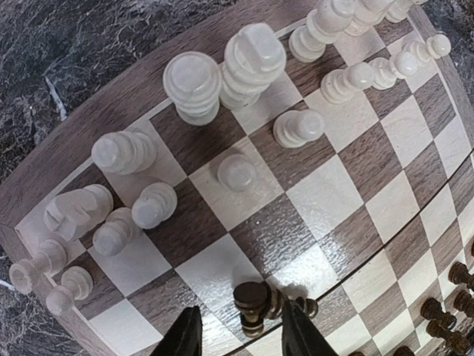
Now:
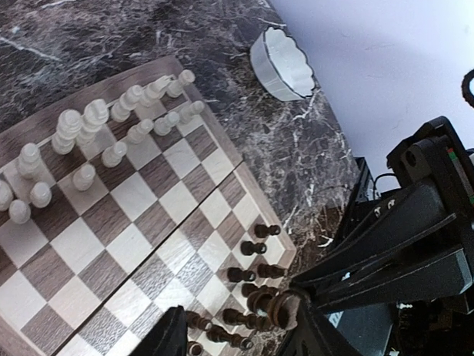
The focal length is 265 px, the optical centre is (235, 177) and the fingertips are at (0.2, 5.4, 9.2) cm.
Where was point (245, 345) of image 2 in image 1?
out of view
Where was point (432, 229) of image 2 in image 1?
out of view
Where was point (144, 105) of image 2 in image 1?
[350, 33]
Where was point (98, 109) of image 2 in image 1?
[259, 50]
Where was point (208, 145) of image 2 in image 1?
[445, 109]
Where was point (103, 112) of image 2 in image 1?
[272, 58]
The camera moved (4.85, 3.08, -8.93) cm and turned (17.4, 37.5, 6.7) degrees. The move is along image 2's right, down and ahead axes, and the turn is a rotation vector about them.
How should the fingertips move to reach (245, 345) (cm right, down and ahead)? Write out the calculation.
Match in image 1: out of view, so can't triangulate
Depth by eye ~ 18.7 cm
Right of the camera ~ 0.8 cm
Down from the camera ~ 13.8 cm
Offset = (right, down, depth) - fingertips = (0.8, 13.8, 18.7) - (0.2, 5.4, 9.2) = (0.6, 8.4, 9.5) cm
If I closed now, would that point be between the fingertips? no
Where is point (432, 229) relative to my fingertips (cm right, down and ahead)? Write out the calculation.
Match in image 1: out of view, so can't triangulate
Depth by eye ~ 8.8 cm
Right of the camera ~ 8.2 cm
Down from the camera ~ 2.2 cm
Offset = (right, down, depth) - fingertips = (8.2, 2.2, 8.8) - (0.2, 5.4, 9.2) = (8.0, -3.2, -0.4) cm
If I closed now, would that point be between the fingertips? no
